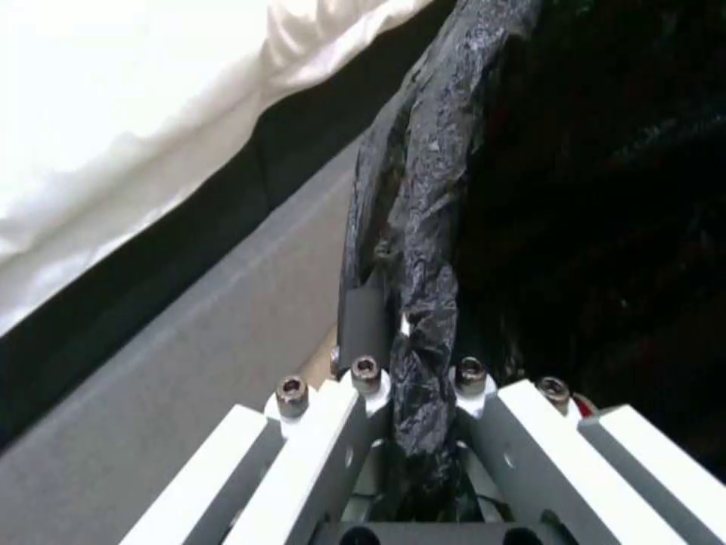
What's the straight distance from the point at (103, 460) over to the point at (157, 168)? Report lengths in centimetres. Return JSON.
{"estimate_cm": 24.9}

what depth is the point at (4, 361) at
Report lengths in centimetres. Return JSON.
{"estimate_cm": 31.0}

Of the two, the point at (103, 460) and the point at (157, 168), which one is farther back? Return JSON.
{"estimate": "point at (103, 460)"}

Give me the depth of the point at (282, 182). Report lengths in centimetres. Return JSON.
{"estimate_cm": 52.7}

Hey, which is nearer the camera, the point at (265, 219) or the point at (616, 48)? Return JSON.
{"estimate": "point at (616, 48)"}

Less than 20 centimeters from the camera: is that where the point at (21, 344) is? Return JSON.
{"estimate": false}

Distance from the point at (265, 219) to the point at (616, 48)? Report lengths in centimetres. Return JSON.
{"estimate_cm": 44.2}

